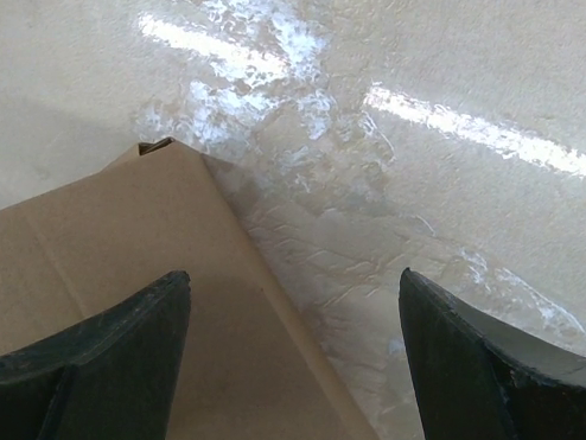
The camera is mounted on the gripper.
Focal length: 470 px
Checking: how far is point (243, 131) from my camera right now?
8.6 in
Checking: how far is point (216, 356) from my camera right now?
6.5 in
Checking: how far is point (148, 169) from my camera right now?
6.7 in
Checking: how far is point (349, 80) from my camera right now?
8.1 in
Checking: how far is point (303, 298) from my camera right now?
8.7 in
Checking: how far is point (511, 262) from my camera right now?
8.0 in
